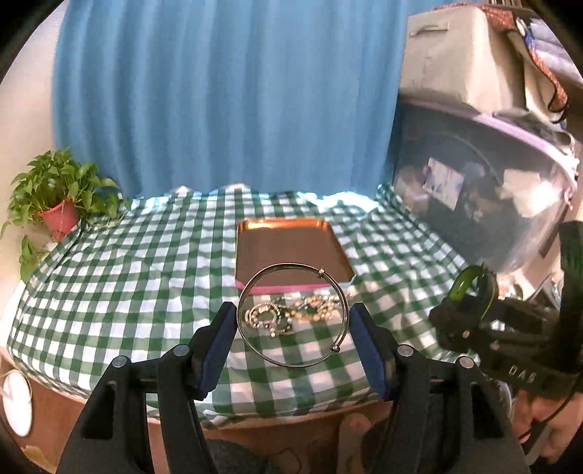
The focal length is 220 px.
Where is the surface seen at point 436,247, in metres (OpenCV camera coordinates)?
(0.437, 0.003, 0.577)

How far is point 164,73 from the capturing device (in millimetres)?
441

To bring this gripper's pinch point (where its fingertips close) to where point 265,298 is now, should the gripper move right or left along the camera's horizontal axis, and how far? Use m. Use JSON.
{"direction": "left", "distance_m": 0.049}

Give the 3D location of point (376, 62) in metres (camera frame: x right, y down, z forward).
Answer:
(0.274, -0.590, 0.500)

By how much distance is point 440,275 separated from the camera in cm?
49.1

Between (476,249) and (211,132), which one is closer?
(476,249)

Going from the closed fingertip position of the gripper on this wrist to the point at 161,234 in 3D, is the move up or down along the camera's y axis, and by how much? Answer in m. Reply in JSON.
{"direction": "up", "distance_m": 0.068}

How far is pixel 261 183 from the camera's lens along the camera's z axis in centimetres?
71.4

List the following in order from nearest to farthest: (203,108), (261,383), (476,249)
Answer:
1. (261,383)
2. (476,249)
3. (203,108)

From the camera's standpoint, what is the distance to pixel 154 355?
282mm

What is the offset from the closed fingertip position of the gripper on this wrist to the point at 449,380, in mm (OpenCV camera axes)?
(57, 14, -76)

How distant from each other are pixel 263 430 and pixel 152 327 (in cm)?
56.0

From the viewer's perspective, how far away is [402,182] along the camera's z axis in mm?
751

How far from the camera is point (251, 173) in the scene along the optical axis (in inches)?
28.45

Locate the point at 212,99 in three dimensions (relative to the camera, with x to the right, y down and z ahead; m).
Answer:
(-0.236, -0.438, 0.533)

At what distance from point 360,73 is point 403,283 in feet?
2.08

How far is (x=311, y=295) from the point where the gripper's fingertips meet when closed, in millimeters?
307

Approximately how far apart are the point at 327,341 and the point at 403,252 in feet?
1.21

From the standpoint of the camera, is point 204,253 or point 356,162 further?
point 356,162

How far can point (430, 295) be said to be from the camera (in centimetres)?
44.4

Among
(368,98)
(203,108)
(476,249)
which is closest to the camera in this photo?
(476,249)

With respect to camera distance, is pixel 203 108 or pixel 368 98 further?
pixel 368 98

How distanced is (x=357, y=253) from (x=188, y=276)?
1.318 ft

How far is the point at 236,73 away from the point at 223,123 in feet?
0.56

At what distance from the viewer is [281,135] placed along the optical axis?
2.042 ft

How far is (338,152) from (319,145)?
0.230ft

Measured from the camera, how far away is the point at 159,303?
36.7cm
